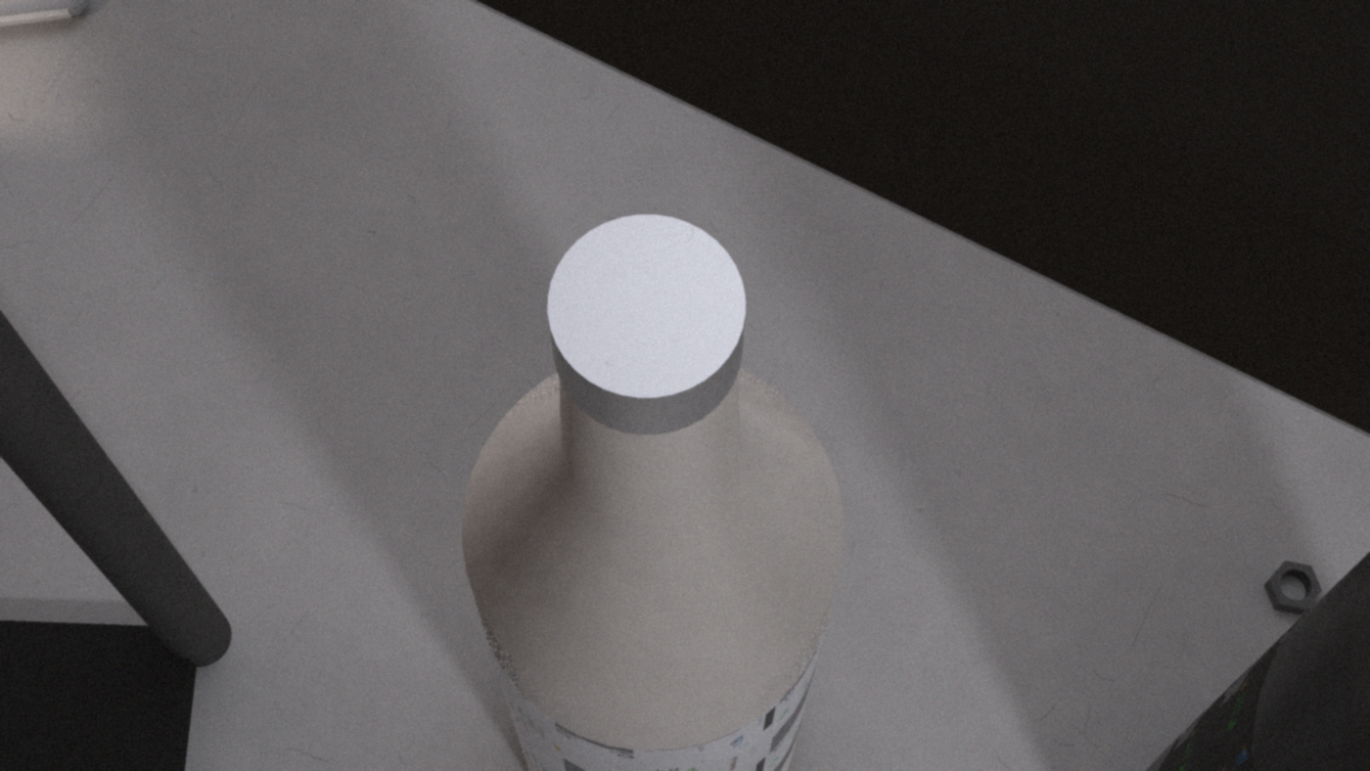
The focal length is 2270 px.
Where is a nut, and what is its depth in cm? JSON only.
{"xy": [1303, 576], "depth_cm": 63.6}
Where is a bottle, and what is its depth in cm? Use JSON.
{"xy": [653, 523], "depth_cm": 39.5}
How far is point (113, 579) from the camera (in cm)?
54.7
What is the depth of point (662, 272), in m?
0.345
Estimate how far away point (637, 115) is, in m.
0.690
